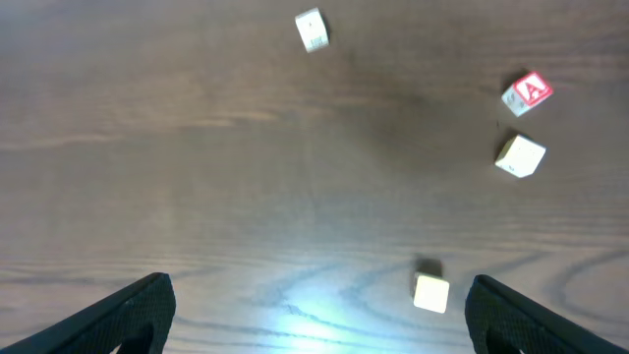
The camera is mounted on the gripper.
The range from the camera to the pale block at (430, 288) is 31.9 centimeters.
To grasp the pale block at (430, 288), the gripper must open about 3.1 centimeters.
